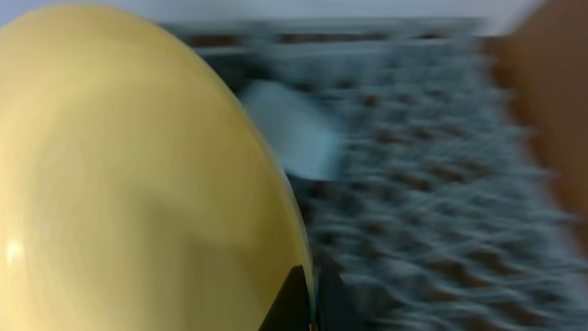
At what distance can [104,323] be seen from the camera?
4.54 inches

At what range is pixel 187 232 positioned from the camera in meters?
0.107

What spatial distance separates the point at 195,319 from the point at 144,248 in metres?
0.028

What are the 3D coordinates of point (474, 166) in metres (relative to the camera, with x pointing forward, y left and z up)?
(0.436, -0.237, -0.001)

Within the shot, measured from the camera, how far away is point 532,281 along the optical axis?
386mm

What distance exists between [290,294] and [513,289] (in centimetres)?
41.8

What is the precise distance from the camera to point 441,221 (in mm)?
404

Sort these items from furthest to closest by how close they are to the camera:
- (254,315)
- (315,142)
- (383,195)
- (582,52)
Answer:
(582,52), (383,195), (315,142), (254,315)

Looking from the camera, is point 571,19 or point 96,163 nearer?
point 96,163

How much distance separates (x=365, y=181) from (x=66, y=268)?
1.079 ft

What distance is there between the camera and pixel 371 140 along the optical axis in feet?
1.390

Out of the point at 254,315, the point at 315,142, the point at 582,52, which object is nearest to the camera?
the point at 254,315

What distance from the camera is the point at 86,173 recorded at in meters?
0.116

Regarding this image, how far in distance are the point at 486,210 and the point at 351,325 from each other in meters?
0.422

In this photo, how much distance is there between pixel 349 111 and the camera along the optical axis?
1.408 ft

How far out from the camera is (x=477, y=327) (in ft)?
1.185

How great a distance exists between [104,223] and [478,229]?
0.413 m

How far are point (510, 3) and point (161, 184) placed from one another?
61.3 centimetres

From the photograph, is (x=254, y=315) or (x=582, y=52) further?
(x=582, y=52)

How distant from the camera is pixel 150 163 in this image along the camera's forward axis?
4.32 inches

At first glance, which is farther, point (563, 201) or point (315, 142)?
point (563, 201)

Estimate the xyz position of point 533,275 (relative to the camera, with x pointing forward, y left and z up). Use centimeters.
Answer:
(38.9, -28.4, -13.1)

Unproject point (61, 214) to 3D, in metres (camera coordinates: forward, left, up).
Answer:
(0.118, 0.079, -0.017)
